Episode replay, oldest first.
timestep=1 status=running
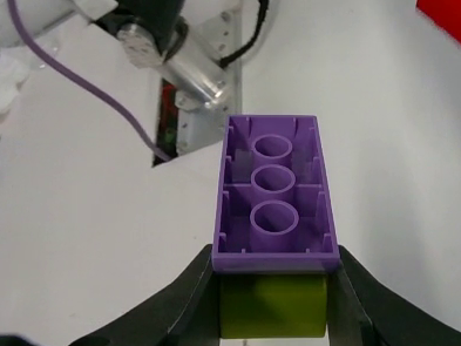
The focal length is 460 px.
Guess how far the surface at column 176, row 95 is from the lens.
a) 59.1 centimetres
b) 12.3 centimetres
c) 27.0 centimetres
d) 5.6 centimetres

a

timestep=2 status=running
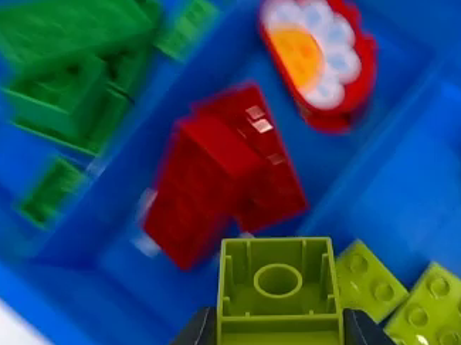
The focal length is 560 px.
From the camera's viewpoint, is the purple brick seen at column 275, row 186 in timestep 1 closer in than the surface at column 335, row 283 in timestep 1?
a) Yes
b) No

b

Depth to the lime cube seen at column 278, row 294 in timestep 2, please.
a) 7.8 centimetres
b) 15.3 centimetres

b

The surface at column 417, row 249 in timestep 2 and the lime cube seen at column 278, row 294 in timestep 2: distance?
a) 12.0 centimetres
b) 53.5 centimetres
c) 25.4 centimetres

a

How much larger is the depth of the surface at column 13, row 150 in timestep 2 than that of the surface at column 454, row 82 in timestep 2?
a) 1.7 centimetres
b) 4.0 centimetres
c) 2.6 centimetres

b

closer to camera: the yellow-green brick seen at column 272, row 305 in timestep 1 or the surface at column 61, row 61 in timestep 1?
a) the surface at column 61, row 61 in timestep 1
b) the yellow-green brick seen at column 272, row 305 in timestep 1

b

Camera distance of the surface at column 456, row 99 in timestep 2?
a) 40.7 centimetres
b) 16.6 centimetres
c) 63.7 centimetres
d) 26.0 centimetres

d

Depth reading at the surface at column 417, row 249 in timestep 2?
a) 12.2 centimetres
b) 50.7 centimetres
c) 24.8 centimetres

c

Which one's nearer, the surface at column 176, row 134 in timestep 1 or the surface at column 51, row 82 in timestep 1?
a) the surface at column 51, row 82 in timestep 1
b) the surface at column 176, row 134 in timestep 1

b

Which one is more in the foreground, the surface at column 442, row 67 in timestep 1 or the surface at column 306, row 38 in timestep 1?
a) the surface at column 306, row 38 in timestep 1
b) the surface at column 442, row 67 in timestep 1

b

